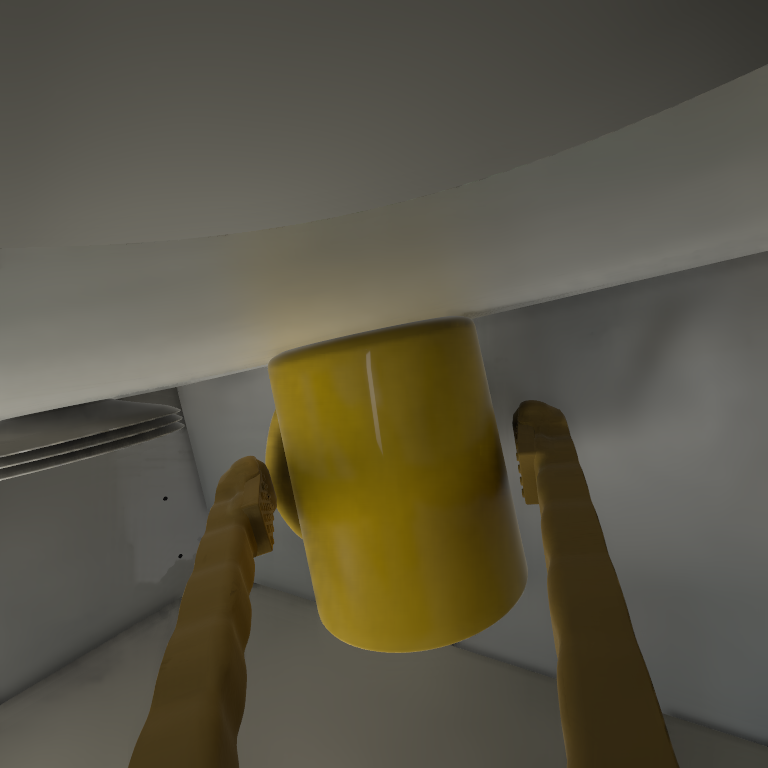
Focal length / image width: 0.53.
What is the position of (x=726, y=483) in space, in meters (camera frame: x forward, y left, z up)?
(0.182, -0.147, -0.043)

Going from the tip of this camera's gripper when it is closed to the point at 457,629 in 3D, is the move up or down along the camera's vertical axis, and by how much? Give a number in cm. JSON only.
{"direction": "down", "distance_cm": 4.3}

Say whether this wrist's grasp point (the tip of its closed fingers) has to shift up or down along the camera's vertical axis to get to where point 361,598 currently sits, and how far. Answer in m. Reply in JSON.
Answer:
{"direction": "down", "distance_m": 0.035}

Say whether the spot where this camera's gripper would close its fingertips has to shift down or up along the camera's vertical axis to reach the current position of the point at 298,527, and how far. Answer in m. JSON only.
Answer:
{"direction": "down", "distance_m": 0.036}

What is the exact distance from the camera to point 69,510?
14.97 inches

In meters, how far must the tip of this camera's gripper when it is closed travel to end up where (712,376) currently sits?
0.139

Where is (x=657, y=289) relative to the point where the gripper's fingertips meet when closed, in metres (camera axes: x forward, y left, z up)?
(0.013, -0.115, 0.070)

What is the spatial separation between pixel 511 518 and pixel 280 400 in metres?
0.086

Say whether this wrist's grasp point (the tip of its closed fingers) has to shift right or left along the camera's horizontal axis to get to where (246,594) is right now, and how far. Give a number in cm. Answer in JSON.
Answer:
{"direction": "left", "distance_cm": 3.7}

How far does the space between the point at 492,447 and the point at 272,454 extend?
4.10 inches

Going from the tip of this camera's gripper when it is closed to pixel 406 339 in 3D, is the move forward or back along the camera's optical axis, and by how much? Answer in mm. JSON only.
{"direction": "back", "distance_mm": 51}

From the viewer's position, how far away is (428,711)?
24.5 cm

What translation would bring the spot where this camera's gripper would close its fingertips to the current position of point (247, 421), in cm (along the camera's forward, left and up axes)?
(22.4, 13.0, -0.6)

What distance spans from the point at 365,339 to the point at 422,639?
89 millimetres

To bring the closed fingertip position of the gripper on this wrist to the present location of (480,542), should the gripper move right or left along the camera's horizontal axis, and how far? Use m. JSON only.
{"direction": "right", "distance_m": 0.026}

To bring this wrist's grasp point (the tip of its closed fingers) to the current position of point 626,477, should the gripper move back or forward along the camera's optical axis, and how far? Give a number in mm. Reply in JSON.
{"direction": "forward", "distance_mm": 35}

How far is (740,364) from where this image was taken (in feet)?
0.563

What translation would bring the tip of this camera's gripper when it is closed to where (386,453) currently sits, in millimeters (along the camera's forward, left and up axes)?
(-51, 2, 9)

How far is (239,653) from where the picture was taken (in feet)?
0.284

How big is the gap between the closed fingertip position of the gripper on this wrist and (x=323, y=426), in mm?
54
